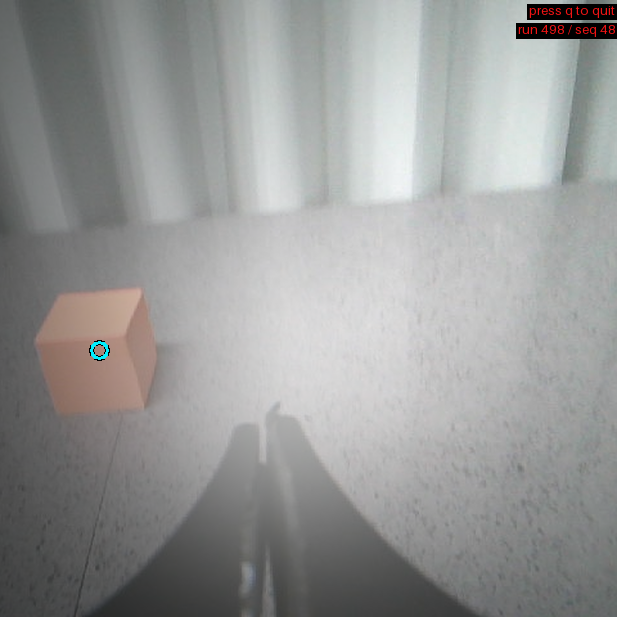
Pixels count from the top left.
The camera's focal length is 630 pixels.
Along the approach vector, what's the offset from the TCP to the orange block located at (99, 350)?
27.1 cm
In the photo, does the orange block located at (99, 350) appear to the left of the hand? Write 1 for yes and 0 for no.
1
